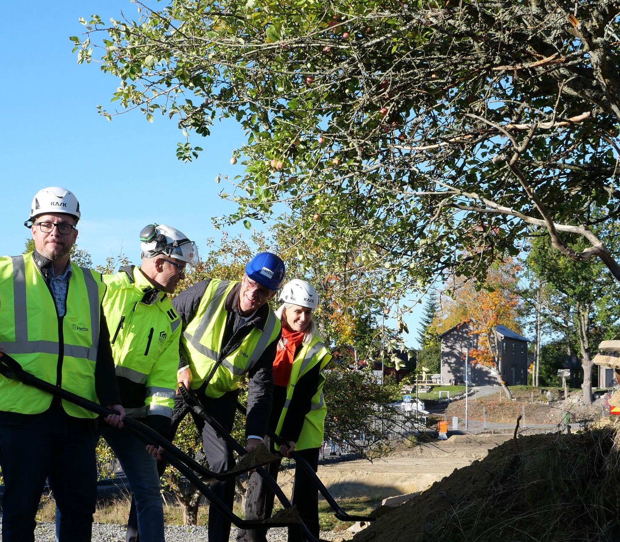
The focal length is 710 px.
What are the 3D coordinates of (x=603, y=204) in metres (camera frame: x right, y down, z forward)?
(3.17, -0.71, 7.70)

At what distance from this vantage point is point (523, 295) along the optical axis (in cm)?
4135

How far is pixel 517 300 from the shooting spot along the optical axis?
46075 millimetres

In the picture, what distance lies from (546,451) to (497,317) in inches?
1654

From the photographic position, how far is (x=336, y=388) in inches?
399

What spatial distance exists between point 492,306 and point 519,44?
3879 cm

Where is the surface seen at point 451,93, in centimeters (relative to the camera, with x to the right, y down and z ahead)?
(135, -169, 688)

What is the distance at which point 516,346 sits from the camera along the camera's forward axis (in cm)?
5949

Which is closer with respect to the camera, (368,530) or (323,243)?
(368,530)

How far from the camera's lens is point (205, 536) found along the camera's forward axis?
268 inches

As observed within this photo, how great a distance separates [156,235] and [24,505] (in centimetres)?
172

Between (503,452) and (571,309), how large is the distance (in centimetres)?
4252

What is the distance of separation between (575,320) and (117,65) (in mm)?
41273

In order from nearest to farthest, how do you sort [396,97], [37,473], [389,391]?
[37,473] → [396,97] → [389,391]

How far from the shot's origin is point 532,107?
6.34m

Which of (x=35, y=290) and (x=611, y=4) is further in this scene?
(x=611, y=4)

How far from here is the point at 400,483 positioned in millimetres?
18157

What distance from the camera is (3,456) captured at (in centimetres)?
357

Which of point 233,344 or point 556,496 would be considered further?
point 233,344

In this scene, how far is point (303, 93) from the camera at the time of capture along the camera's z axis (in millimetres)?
6158

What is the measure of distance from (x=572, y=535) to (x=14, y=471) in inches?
112

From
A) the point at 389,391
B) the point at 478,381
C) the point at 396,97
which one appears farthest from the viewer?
the point at 478,381

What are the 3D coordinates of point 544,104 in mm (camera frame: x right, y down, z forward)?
(2329, -1656, 7120)
